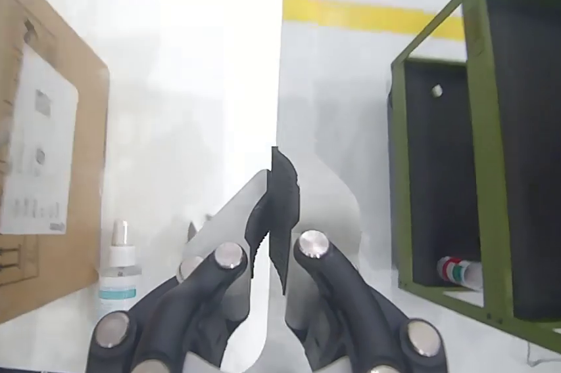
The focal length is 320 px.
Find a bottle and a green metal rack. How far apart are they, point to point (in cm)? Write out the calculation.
Bottle: pixel (118, 285), depth ~ 29.9 cm
Green metal rack: pixel (548, 57), depth ~ 63.7 cm
Gap across the image ~ 81.1 cm
Depth gap = 63.7 - 29.9 = 33.8 cm
Straight-line distance = sqrt(gap across the image**2 + depth gap**2) = sqrt(81.1**2 + 33.8**2) = 87.9 cm
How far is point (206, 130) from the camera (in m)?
0.354
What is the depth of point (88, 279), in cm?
30.1
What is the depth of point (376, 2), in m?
1.088
